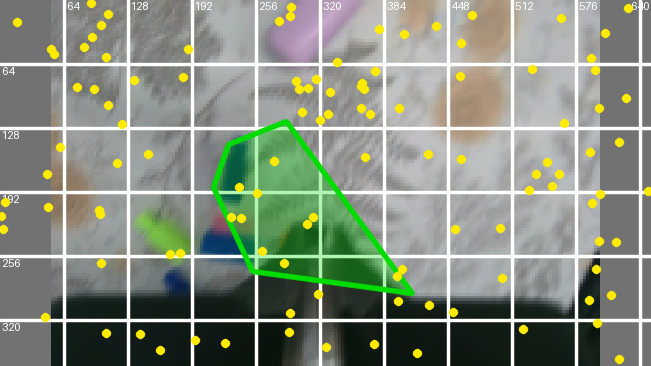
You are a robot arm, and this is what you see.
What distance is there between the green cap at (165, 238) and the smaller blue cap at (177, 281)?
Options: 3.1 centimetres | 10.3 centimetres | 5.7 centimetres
3.1 centimetres
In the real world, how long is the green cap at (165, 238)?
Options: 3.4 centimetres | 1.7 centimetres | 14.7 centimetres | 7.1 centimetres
3.4 centimetres
